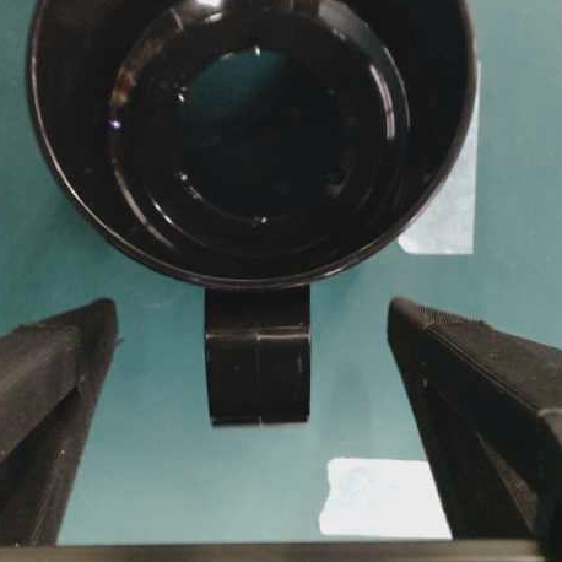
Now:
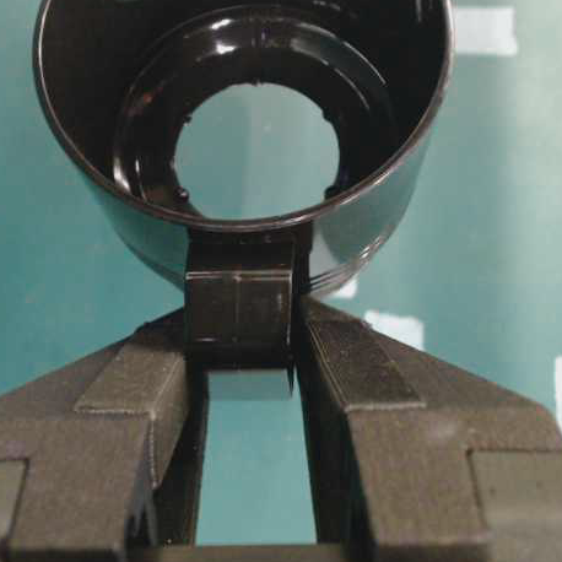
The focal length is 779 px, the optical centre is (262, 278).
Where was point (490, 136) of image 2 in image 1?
out of view
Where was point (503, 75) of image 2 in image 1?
out of view
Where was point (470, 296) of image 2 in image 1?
[544, 27]
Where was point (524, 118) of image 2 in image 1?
out of view
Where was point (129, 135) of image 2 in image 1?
moved
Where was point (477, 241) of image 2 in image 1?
out of view
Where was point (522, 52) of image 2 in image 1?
out of view
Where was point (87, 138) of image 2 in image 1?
moved
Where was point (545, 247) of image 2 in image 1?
out of view
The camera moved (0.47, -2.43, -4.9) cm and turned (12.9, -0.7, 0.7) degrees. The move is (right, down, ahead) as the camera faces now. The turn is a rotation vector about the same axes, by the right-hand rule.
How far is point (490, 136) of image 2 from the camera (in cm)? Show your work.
Same point in image 1: out of view, so can't triangulate
Depth by eye ~ 25.8 cm
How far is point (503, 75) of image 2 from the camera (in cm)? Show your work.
Same point in image 1: out of view, so can't triangulate
Depth by eye ~ 26.3 cm
